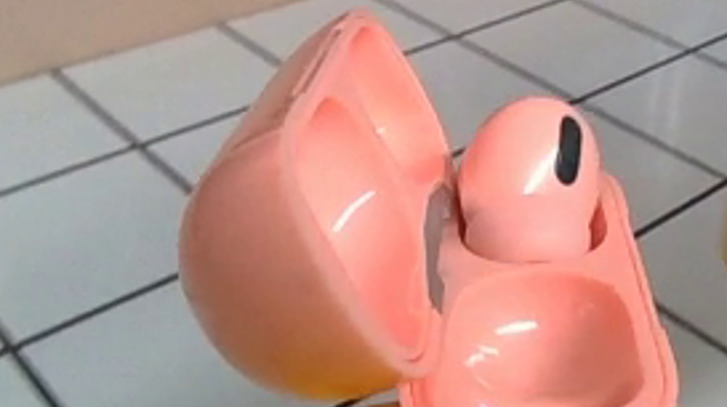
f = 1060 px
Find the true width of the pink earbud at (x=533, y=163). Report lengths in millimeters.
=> 15
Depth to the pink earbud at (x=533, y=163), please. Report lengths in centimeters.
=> 10.6
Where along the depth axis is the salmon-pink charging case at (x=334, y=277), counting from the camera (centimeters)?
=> 6.9
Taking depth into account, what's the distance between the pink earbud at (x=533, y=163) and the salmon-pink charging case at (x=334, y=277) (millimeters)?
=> 39
